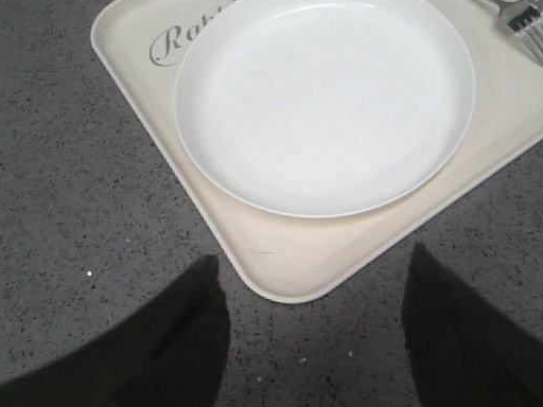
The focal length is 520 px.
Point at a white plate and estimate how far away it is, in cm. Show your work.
Location: (325, 91)
Endpoints: (176, 95), (474, 95)
Apparent size = 474 - 176 = 298 px
Actual size ≈ 18.4 cm
Distance = focal length * actual size / apparent size = 520 * 18.4 / 298 = 32.1 cm
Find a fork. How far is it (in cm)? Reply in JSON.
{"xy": [521, 14], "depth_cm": 34.1}
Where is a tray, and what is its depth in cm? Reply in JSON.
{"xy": [292, 260], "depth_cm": 28.7}
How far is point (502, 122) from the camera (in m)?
0.319
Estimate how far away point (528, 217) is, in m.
0.288
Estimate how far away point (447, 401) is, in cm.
9.5
